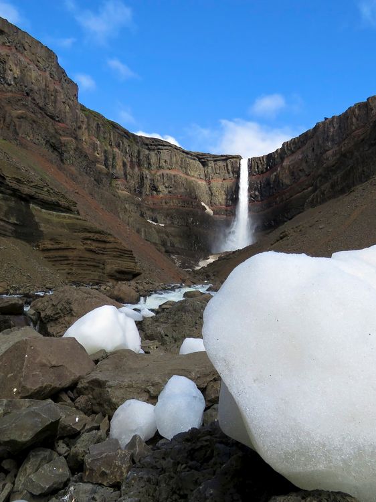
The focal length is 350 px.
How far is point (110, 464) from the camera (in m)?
2.242
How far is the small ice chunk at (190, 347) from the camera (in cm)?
490.6
